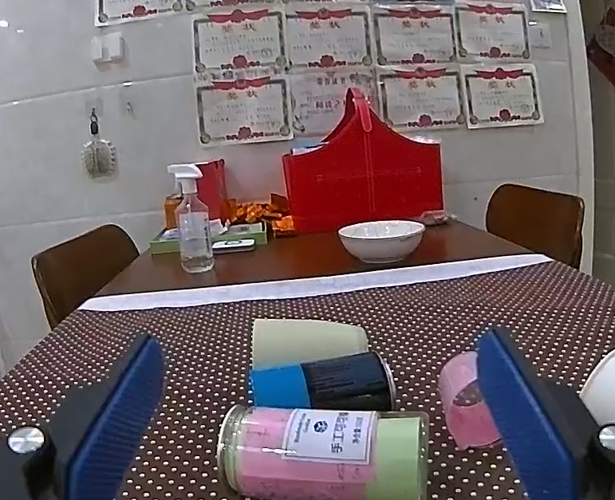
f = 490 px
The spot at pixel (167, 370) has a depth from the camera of 21.0 inches.
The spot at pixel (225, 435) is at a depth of 11.9 inches.
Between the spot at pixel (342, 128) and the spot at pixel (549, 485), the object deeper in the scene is the spot at pixel (342, 128).
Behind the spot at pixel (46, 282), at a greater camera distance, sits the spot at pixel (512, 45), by 22.2 inches.
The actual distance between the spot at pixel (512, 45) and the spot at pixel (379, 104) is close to 19.9 inches.
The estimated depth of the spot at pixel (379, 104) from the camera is 55.5 inches.
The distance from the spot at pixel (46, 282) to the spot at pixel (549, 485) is 36.4 inches.
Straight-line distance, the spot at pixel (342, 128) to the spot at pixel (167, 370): 34.6 inches.
